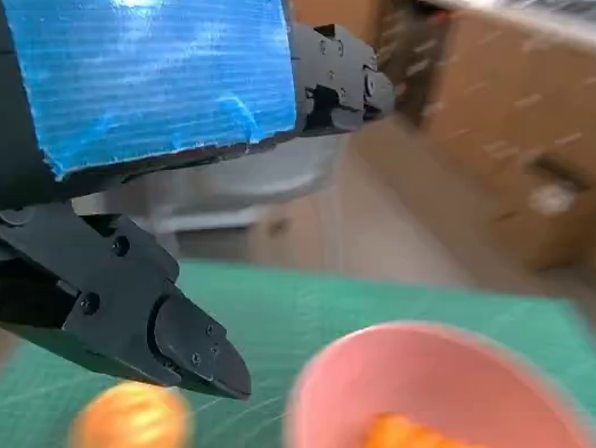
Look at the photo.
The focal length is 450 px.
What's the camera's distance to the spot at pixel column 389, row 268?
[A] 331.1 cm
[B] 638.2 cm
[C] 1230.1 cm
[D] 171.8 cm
D
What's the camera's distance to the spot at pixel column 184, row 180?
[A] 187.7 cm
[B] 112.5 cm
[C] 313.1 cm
B
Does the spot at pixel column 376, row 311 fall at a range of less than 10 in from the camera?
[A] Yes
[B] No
B
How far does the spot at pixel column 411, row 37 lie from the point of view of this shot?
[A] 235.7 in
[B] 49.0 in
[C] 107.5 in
C
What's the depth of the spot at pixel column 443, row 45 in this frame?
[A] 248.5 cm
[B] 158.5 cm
A
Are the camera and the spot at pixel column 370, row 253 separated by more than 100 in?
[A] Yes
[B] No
B
